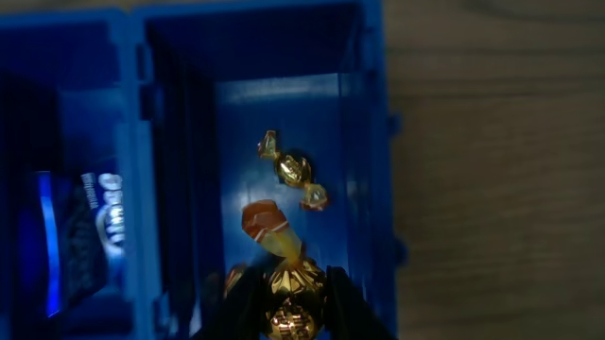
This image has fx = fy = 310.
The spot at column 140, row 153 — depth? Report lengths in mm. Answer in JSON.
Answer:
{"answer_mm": 121}
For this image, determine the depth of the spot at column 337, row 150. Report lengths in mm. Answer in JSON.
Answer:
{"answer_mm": 200}
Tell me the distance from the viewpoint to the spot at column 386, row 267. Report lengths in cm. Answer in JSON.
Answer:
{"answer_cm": 12.3}
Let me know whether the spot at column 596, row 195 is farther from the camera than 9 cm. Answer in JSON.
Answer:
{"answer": true}
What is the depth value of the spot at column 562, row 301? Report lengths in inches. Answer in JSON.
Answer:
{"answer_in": 8.0}
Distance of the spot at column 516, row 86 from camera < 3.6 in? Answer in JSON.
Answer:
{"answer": false}
